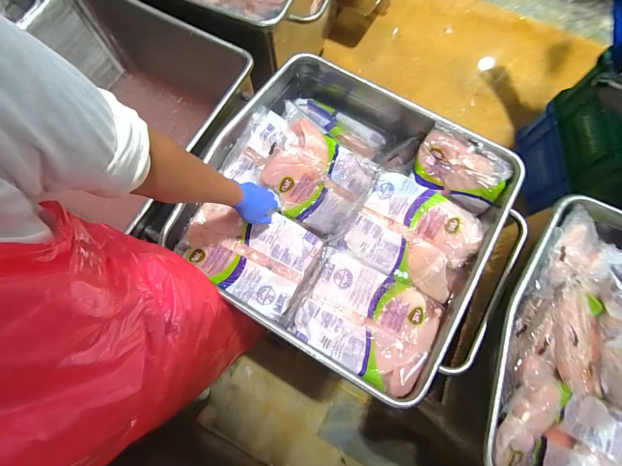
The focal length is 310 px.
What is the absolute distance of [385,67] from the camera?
5.580 feet

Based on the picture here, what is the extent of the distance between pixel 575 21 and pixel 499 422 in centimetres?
222.0

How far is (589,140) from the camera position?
1113 mm

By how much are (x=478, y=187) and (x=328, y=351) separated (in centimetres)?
55.7

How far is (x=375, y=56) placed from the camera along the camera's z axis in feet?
5.57

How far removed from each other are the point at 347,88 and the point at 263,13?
13.74 inches

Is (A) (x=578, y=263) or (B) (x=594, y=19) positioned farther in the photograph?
(B) (x=594, y=19)

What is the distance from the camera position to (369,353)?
0.65m

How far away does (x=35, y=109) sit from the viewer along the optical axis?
0.602 ft

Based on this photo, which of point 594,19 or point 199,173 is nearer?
point 199,173

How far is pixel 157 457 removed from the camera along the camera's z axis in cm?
74.0

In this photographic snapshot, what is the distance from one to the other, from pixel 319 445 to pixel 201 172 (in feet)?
3.94

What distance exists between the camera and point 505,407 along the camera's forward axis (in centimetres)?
62.8

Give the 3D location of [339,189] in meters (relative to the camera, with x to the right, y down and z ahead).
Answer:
(0.074, -0.113, 0.801)

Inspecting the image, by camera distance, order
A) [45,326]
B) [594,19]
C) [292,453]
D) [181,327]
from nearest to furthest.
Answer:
[45,326] → [181,327] → [292,453] → [594,19]

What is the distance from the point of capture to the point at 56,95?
0.20 meters

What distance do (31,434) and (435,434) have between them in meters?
1.30

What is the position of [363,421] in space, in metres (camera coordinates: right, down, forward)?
(0.209, 0.745, 1.213)

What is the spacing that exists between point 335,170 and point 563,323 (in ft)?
2.03

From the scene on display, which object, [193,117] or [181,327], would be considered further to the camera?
[193,117]

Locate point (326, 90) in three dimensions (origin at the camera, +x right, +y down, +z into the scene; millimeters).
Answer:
(47, -424, 912)

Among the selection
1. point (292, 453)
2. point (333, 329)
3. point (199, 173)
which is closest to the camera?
point (199, 173)

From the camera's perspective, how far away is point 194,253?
0.71m
